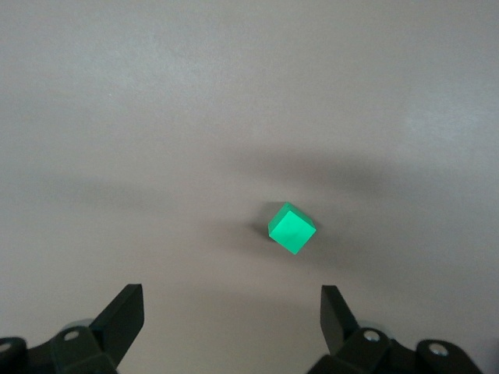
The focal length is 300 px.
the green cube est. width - 42 millimetres.
